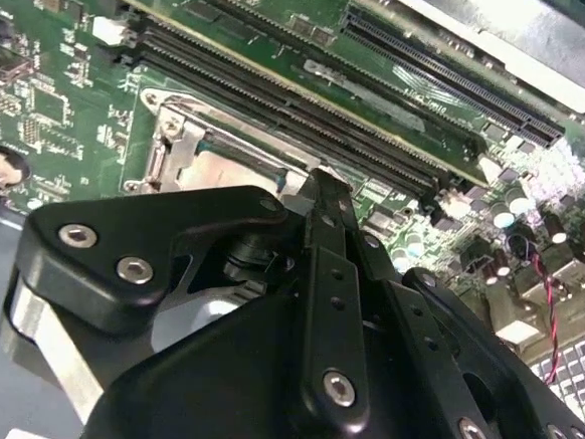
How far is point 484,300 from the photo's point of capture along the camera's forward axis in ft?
0.692

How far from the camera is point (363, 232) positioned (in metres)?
0.132

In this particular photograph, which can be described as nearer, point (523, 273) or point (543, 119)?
point (543, 119)

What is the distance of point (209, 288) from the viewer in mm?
105

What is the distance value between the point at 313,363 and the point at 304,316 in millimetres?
12

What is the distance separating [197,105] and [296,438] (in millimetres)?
143

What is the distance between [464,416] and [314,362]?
29 millimetres

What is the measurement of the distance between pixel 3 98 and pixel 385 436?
216mm

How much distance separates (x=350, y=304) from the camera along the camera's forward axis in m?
0.085

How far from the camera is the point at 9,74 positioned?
0.538 ft

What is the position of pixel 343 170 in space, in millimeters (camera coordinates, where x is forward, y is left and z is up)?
(180, -23, 22)

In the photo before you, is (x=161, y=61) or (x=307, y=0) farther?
(x=161, y=61)

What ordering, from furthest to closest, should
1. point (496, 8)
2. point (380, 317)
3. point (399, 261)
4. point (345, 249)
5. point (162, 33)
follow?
point (399, 261) → point (162, 33) → point (345, 249) → point (380, 317) → point (496, 8)

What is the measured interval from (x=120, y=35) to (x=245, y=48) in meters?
0.051

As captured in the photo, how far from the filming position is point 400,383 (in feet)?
0.266

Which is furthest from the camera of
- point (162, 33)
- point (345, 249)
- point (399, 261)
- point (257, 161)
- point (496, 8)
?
point (399, 261)

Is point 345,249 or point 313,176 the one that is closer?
point 345,249

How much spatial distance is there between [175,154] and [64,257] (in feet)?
0.397

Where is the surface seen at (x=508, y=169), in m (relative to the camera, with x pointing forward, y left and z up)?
(0.165, -0.090, 0.021)

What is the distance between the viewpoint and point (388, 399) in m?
0.076

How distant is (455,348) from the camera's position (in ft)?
0.341

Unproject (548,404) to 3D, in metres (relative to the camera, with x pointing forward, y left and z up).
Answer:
(0.087, -0.056, -0.041)

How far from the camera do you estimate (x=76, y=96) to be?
18.0cm
